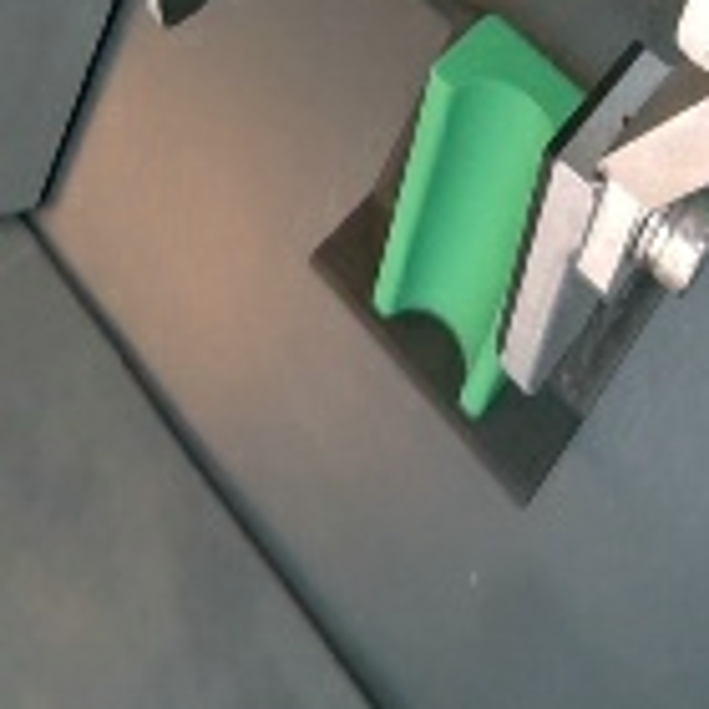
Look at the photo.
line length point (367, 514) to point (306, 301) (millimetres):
83
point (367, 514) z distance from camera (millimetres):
388
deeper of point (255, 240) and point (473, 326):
point (255, 240)
